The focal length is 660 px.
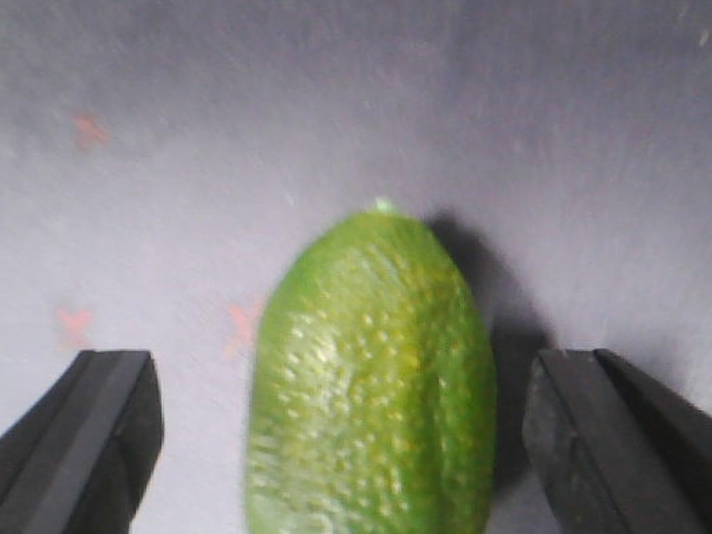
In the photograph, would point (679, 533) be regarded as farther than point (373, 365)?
No

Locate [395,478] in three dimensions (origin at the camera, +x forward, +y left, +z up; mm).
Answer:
(117, -7, -36)

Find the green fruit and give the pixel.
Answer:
(369,366)

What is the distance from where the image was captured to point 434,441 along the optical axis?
122 mm

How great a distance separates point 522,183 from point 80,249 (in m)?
0.124

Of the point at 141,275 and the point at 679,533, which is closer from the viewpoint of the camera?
the point at 679,533

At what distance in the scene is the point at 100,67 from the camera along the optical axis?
186 mm

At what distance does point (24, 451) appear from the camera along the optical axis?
0.279ft

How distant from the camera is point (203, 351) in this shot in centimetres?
17.6

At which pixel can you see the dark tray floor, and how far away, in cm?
(179,84), 17.8 cm

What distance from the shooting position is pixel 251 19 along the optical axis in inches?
6.81

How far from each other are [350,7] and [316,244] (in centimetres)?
6.8

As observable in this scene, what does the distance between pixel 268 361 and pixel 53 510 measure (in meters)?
0.056

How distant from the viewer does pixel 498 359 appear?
0.156 meters

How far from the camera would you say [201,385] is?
0.175 meters

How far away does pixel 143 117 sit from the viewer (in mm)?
181

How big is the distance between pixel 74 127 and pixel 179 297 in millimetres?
61

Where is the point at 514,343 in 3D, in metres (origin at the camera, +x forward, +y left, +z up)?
(0.155, -0.036, -0.017)

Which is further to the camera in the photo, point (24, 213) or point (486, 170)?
point (24, 213)
